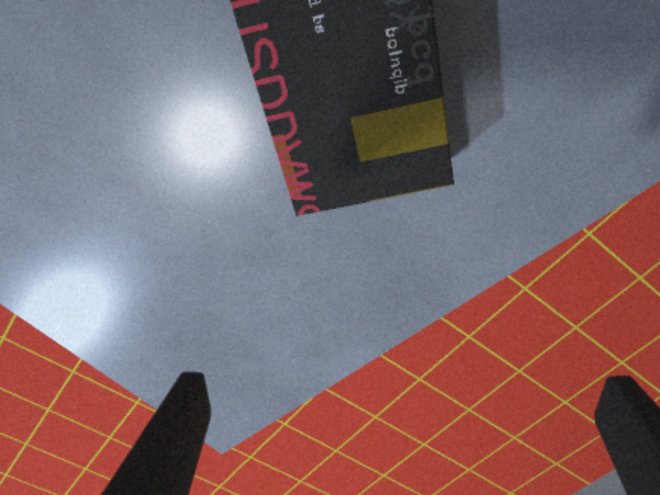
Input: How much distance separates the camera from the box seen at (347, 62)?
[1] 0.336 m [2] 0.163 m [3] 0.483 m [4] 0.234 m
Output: [2] 0.163 m
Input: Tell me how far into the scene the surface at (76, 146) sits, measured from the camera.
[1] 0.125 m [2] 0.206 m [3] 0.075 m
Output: [2] 0.206 m
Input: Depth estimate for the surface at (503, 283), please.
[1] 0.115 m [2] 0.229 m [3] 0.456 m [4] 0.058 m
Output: [2] 0.229 m
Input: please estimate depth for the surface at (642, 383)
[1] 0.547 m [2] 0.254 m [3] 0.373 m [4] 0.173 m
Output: [2] 0.254 m
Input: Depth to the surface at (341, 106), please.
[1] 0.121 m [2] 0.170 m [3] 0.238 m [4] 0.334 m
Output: [2] 0.170 m
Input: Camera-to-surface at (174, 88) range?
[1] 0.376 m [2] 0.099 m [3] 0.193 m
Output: [3] 0.193 m
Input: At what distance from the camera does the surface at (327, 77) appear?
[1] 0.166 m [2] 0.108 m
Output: [1] 0.166 m
